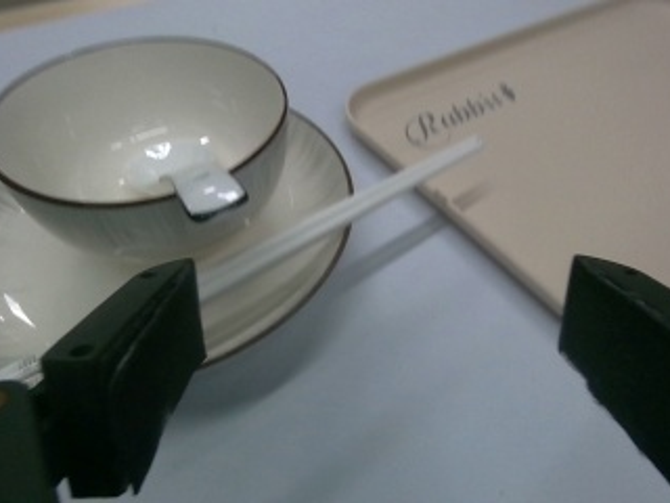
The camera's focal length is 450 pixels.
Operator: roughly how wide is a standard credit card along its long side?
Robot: A standard credit card is about 8.6 cm along its long side.
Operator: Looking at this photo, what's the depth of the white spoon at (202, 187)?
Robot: Maybe 13.3 cm.
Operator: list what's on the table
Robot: There's a bowl with a white spoon in it, a plate under the bowl, a long white stick like a chopstick, and a beige tray.
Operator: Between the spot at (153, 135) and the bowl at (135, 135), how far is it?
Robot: Around 0.9 cm, point to point.
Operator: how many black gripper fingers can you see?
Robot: Two black gripper fingers are visible.
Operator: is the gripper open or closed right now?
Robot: The gripper is open, with a wide gap between its jaws.
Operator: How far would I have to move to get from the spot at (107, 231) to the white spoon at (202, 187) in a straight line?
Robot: Around 4.6 cm.
